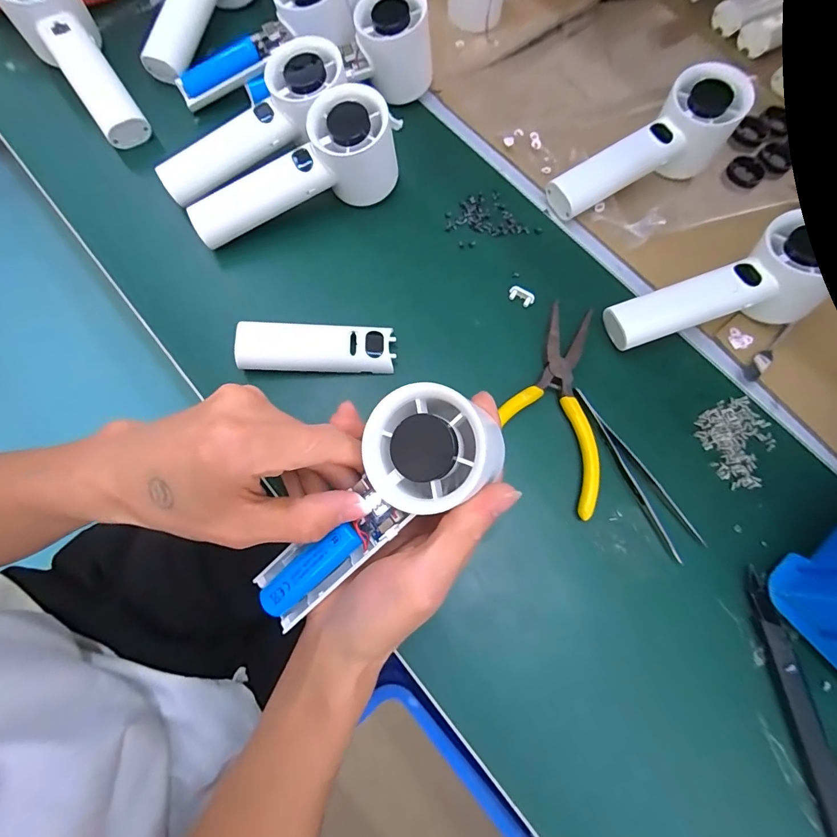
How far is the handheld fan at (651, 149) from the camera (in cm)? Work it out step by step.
Opposite edges: (565, 220), (745, 73)
Physical span across the view ≈ 18.8 cm
Span in the image = √((745 - 565)² + (220 - 73)²) = 232 px
Focal length ≈ 430 px
Distance from the camera = focal length · physical span / span in the image = 430 · 18.8 / 232 = 34.8 cm
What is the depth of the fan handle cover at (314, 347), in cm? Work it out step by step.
Opposite edges: (233, 349), (395, 354)
Physical span across the view ≈ 11.2 cm
Span in the image = √((395 - 233)² + (354 - 349)²) = 162 px
Distance from the camera = focal length · physical span / span in the image = 430 · 11.2 / 162 = 29.7 cm
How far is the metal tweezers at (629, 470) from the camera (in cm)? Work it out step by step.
Opposite edges: (581, 390), (699, 545)
Physical span across the view ≈ 13.0 cm
Span in the image = √((699 - 581)² + (545 - 390)²) = 195 px
Distance from the camera = focal length · physical span / span in the image = 430 · 13.0 / 195 = 28.7 cm
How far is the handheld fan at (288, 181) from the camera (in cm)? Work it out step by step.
Opposite edges: (209, 248), (384, 99)
Physical span across the view ≈ 16.9 cm
Span in the image = √((384 - 209)² + (248 - 99)²) = 230 px
Distance from the camera = focal length · physical span / span in the image = 430 · 16.9 / 230 = 31.6 cm
